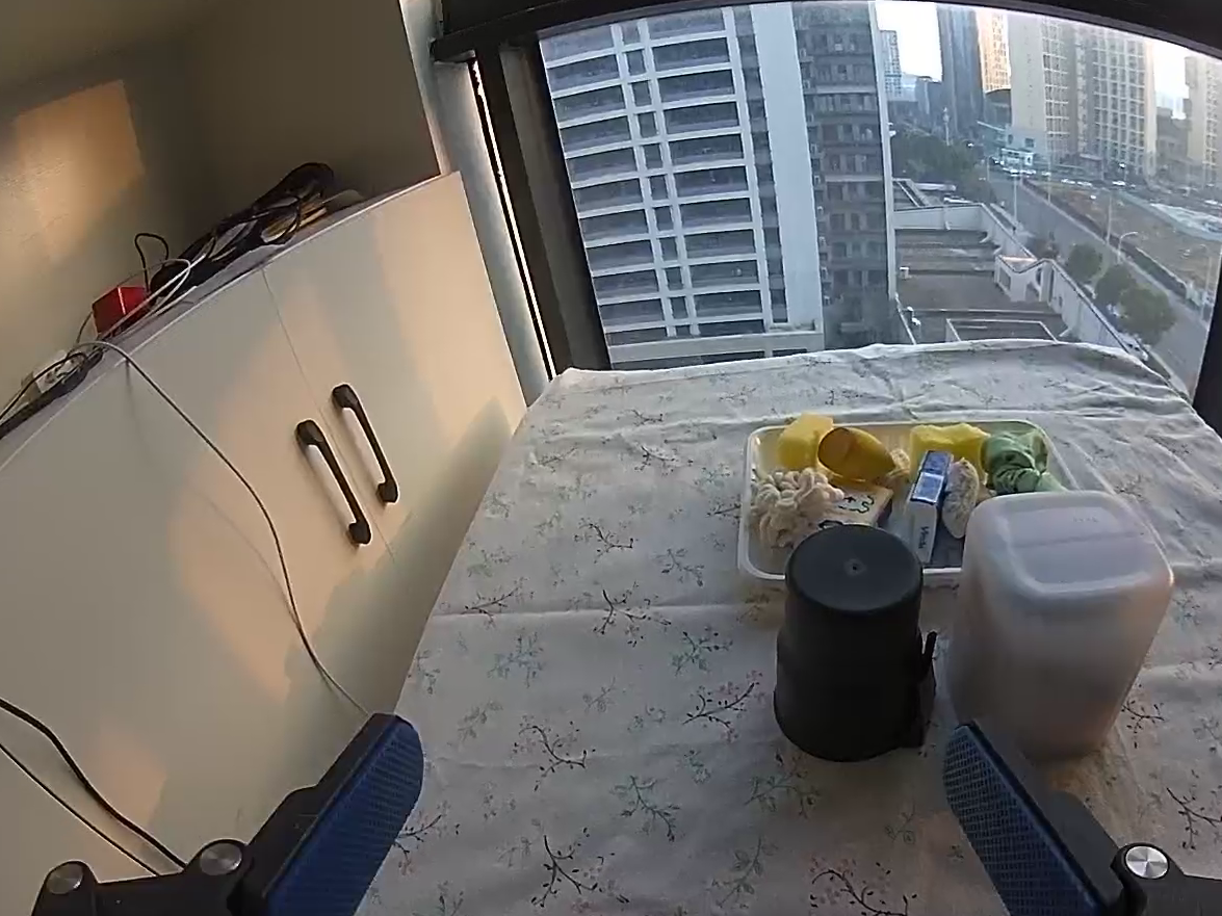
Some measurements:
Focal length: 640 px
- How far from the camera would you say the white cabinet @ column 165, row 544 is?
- I'd say 0.329 m.
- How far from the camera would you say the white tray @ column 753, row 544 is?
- I'd say 0.456 m.
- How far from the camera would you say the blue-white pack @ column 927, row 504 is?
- I'd say 0.422 m.
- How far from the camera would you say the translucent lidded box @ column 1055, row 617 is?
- I'd say 0.258 m.
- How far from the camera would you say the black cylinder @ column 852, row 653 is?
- I'd say 0.297 m.
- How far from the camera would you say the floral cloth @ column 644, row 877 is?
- I'd say 0.308 m.
